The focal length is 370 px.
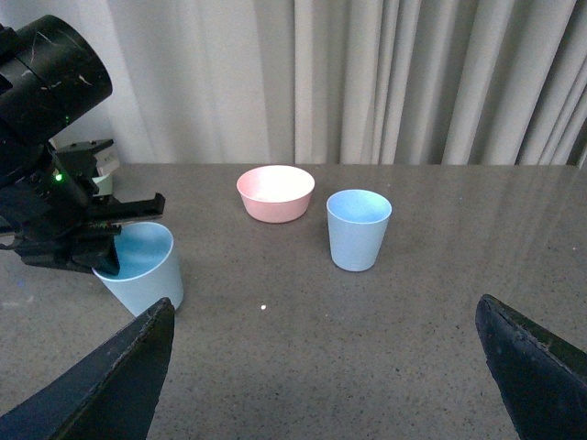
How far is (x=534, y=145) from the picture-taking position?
0.708 m

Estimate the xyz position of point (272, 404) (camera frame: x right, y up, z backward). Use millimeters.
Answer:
(-18, -158, -318)

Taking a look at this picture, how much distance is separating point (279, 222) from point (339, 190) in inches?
5.87

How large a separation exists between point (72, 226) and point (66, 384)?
0.874 feet

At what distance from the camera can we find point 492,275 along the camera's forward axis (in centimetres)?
45.9

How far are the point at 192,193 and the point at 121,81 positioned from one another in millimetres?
244

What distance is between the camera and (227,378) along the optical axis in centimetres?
33.9

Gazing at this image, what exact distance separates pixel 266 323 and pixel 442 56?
1.788 feet

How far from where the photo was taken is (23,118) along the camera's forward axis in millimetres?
220

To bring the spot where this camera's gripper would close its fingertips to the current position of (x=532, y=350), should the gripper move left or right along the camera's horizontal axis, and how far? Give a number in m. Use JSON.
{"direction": "right", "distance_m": 0.044}

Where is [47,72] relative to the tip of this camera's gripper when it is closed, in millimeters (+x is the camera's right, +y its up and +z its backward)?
(-156, 114, -117)

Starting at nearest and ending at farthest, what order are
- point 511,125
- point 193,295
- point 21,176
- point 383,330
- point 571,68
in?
point 21,176 → point 383,330 → point 193,295 → point 571,68 → point 511,125

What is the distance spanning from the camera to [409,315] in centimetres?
40.3

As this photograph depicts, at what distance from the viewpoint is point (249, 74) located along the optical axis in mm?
647

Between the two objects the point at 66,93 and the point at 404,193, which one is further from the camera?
the point at 404,193

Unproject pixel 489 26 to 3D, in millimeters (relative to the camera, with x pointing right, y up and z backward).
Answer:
(320, 324, -591)

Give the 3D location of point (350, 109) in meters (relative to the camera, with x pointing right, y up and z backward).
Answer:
(0.106, 0.214, -0.680)

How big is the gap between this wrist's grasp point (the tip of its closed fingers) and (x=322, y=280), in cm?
35.3

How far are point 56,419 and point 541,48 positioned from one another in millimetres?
769

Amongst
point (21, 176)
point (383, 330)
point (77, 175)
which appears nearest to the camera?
point (21, 176)

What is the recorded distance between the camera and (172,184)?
2.180 feet

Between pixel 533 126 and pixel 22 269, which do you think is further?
pixel 533 126

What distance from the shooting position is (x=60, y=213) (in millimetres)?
279

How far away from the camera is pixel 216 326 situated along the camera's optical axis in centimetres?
38.9

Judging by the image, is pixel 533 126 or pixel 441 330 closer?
pixel 441 330

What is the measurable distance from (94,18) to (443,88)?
2.035ft

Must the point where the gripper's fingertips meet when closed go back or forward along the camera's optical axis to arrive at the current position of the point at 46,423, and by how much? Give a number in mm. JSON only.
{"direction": "back", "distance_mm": 42}
